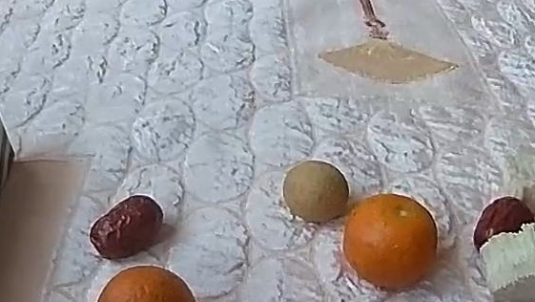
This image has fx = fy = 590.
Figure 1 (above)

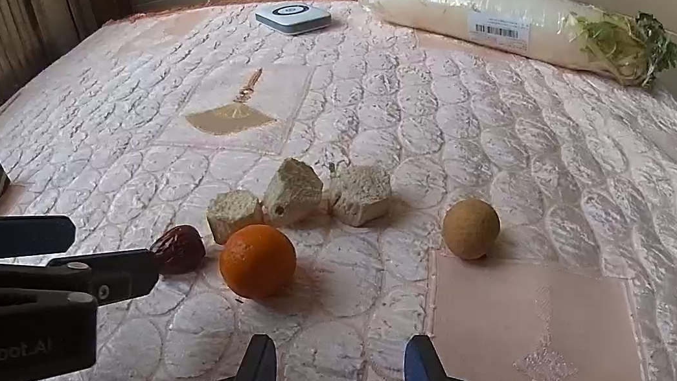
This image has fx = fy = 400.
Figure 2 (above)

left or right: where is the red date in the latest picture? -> Left
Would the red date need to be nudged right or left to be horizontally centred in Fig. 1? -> Right
